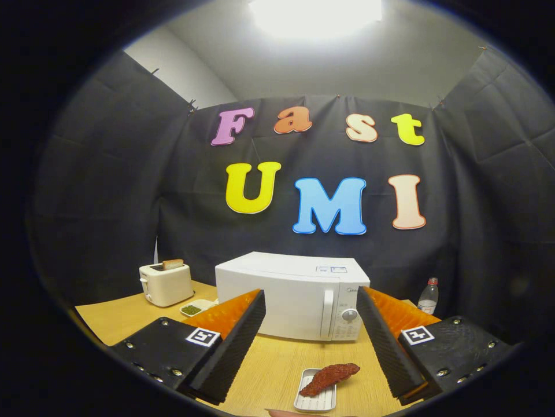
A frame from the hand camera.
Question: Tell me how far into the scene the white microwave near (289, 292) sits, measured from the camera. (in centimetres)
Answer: 40.2

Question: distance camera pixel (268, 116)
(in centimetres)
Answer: 107.7

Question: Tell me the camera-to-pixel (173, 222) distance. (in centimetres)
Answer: 100.1

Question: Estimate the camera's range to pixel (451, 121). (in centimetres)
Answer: 62.9

